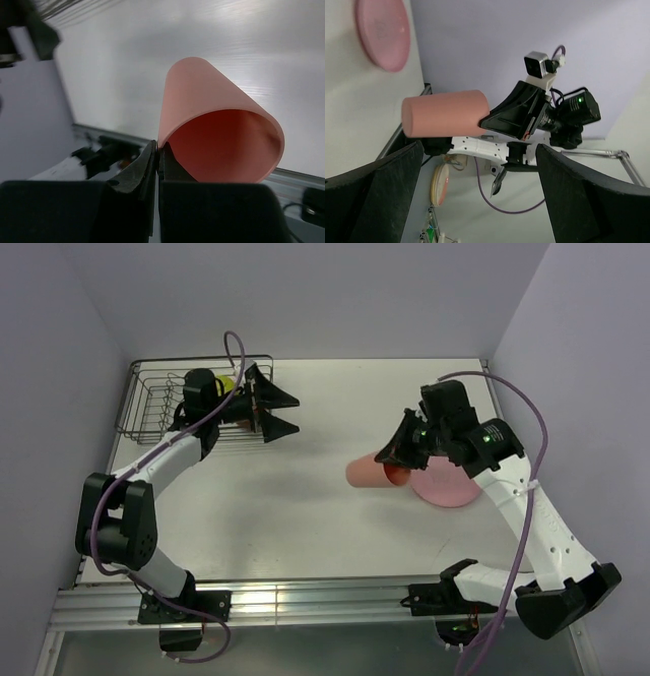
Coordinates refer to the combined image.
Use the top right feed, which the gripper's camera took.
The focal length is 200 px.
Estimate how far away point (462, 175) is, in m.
1.27
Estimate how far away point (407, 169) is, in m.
0.12
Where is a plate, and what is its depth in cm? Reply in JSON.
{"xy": [382, 33], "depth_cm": 46.1}
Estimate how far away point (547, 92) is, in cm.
37.1
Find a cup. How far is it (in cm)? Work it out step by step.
Position in the image: (444, 112)
Endpoints: (401, 115), (487, 113)
Apparent size = sqrt((487 - 401)^2 + (115 - 113)^2) = 86 px
Real size ≈ 13.8 cm
Depth = focal length * real size / apparent size = 200 * 13.8 / 86 = 32.1 cm
